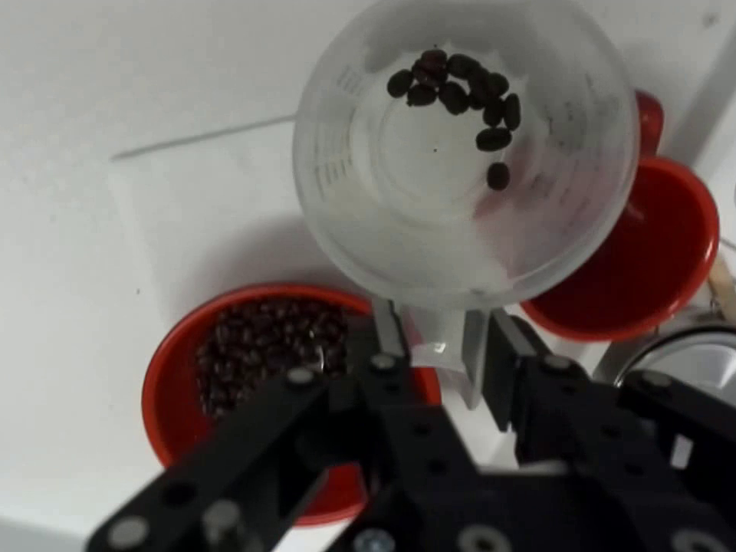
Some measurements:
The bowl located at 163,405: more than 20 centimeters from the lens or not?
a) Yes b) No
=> a
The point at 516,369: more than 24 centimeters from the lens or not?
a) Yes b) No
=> b
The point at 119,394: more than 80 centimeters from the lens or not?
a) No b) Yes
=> a
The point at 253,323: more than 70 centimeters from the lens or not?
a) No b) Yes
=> a
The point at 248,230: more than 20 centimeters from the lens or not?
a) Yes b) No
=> a
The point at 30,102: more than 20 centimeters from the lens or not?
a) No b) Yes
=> b
